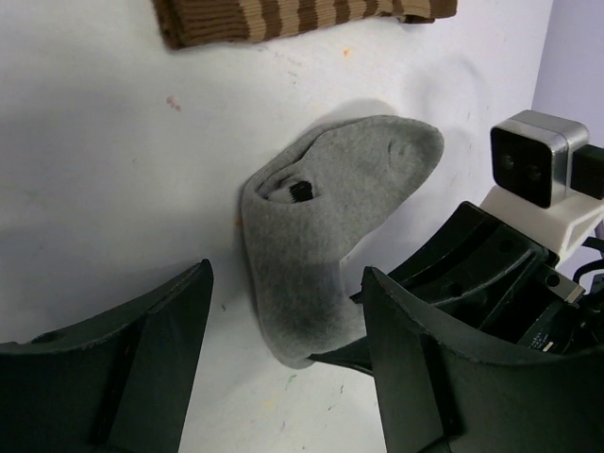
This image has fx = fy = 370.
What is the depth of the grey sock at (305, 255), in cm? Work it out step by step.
Actual span ≈ 13.0 cm
Endpoints: (268, 344), (365, 118)
Span in pixels = √((365 − 268)² + (344 − 118)²) = 246 px
Depth = focal length × actual span ÷ span in pixels = 370 × 13.0 ÷ 246 = 19.6 cm
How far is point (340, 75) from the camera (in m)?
0.195
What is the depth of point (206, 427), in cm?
17.2
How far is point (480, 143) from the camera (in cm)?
40.3
